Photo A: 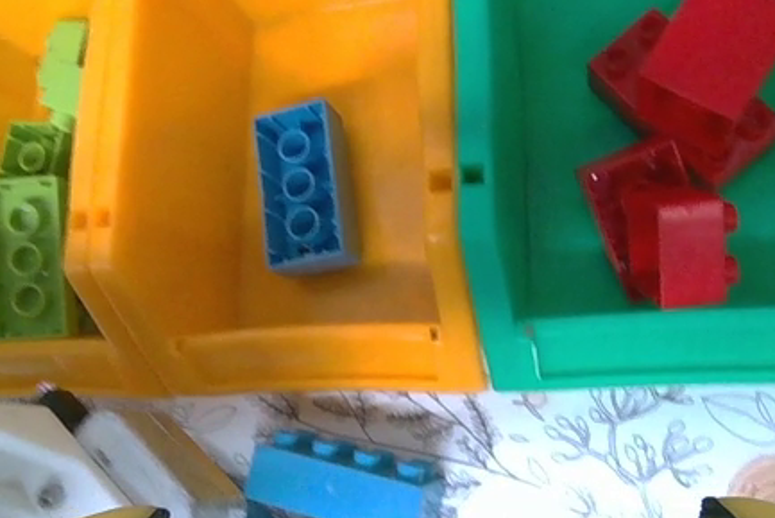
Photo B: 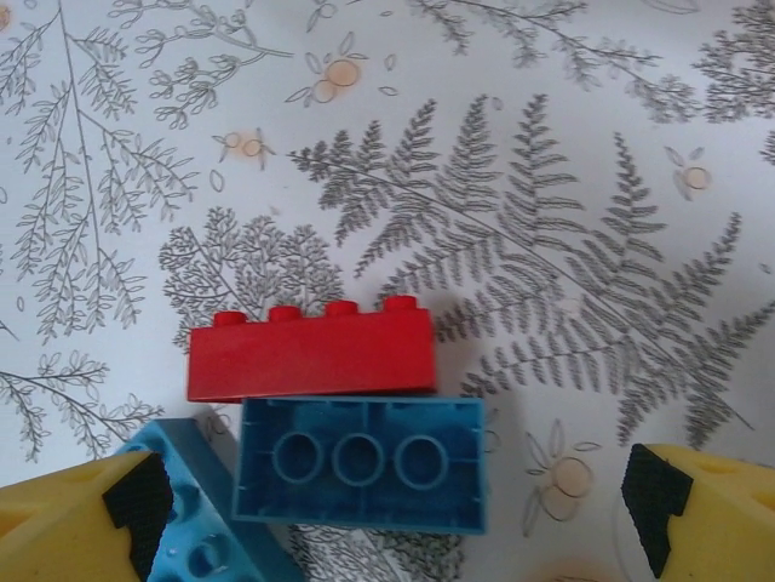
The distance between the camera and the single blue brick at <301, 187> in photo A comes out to 11 in.
